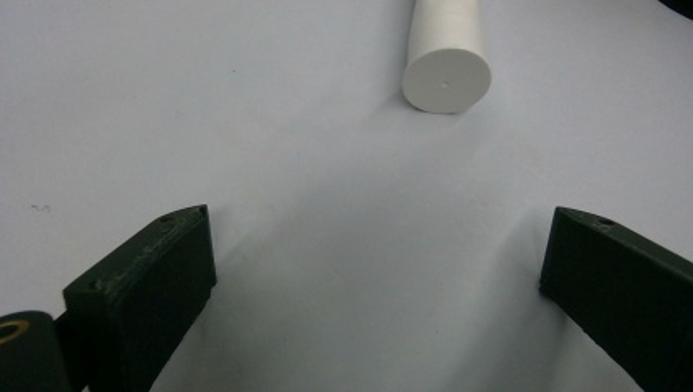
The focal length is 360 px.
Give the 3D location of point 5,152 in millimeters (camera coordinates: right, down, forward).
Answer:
(-115, -15, 119)

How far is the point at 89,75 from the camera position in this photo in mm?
134

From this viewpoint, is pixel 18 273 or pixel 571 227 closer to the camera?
pixel 571 227

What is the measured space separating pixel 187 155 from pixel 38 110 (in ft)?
0.20

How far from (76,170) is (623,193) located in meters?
0.18

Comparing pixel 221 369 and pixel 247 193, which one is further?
pixel 247 193

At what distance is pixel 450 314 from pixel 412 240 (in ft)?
0.07

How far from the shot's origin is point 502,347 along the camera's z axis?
9.2 cm

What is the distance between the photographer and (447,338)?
9.3cm

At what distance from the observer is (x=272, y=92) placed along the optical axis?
0.13 metres

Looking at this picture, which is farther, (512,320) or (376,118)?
(376,118)

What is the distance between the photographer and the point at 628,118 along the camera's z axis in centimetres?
12.4

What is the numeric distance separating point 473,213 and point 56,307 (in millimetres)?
122

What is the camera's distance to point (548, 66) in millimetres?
135

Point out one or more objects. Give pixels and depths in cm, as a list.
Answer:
- matte white cylinder [445, 62]: 10.5 cm

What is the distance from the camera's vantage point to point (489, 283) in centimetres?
10.0

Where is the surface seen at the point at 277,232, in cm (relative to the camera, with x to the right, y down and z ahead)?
(-2.1, 1.1, 10.7)

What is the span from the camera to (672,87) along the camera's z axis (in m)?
0.13
